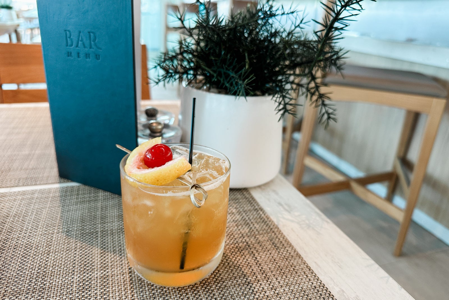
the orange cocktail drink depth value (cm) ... 33.0
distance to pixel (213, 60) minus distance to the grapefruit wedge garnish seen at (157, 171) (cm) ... 14.6
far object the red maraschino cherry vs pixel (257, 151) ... pixel (257, 151)
